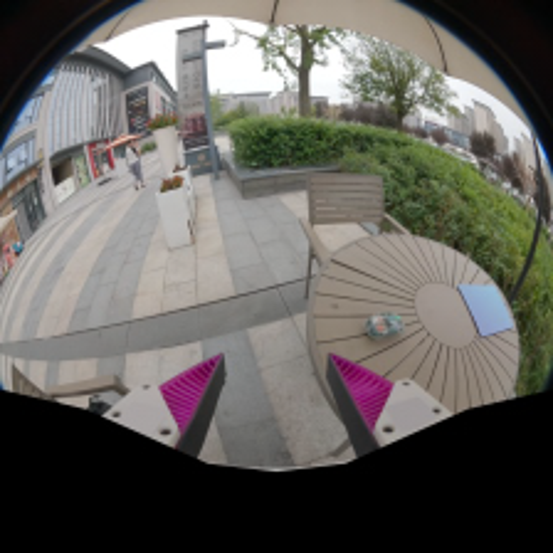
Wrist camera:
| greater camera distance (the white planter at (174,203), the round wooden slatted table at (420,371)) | the white planter |
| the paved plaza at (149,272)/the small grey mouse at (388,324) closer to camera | the small grey mouse |
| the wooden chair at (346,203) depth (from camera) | 1.15 m |
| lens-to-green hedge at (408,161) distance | 2.34 m |
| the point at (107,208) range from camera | 3.54 m |
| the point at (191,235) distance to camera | 2.17 m |
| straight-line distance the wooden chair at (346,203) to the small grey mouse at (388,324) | 0.90 m |
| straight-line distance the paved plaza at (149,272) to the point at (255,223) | 1.33 m |
